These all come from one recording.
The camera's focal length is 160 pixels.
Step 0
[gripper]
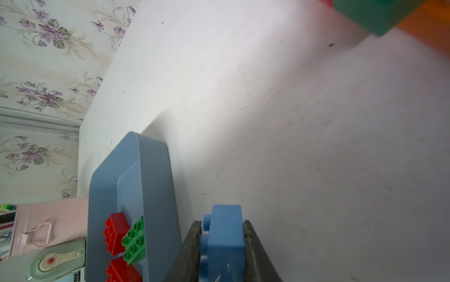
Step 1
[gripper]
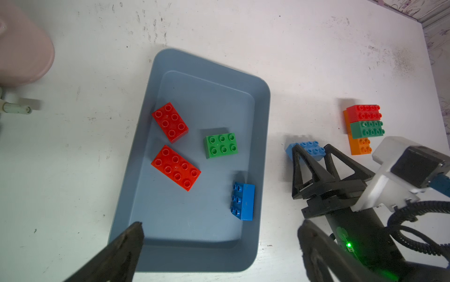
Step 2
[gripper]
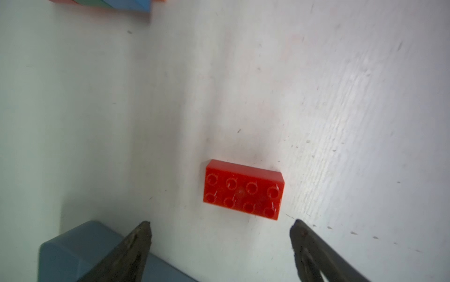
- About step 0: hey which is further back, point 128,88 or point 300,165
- The more distant is point 128,88.
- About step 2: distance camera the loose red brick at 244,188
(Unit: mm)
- It's 127 millimeters away.
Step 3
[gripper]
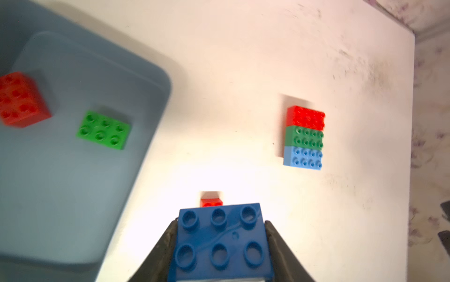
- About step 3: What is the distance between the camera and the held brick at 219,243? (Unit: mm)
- It's about 68 millimeters away.
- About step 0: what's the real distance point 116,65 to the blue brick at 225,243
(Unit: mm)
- The distance is about 500 millimeters.
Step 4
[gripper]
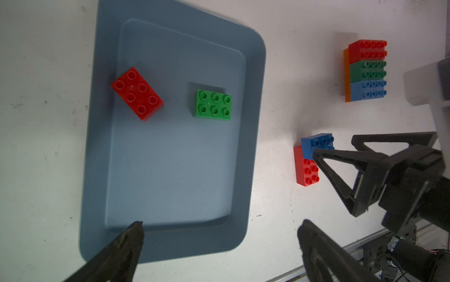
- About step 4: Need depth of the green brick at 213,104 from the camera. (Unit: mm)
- 208 millimeters from the camera.
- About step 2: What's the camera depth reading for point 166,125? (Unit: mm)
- 153 millimeters.
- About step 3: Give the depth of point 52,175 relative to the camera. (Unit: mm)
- Point 52,175 sits about 193 millimeters away.
